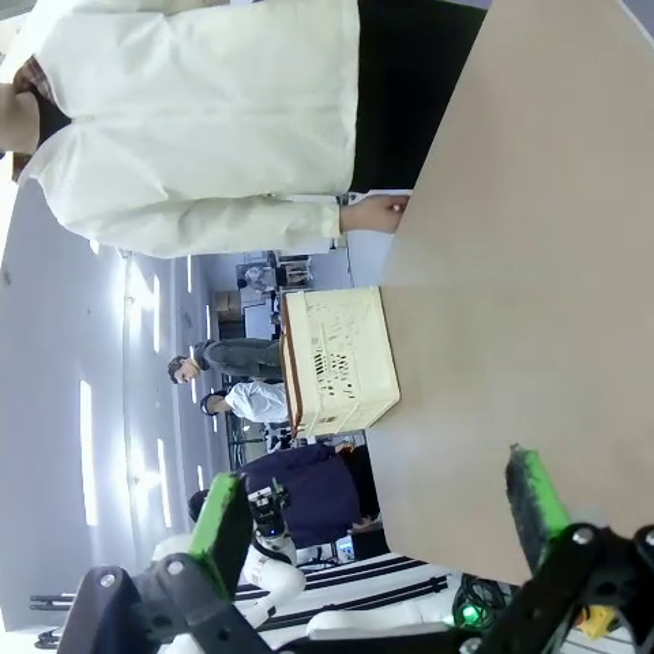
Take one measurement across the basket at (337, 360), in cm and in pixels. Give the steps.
Actual size ≈ 21.1 cm
Edge pixels: (284, 367), (389, 352)
Apparent size = √((389 − 284)² + (367 − 352)²) = 106 px
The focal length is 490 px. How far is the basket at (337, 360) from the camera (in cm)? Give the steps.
Depth = focal length × actual size ÷ apparent size = 490 × 21.1 ÷ 106 = 97.5 cm
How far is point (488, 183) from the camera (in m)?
0.527
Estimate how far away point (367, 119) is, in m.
0.779
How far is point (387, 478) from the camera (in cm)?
115.1
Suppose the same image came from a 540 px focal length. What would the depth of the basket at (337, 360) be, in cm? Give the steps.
Depth = focal length × actual size ÷ apparent size = 540 × 21.1 ÷ 106 = 107.5 cm
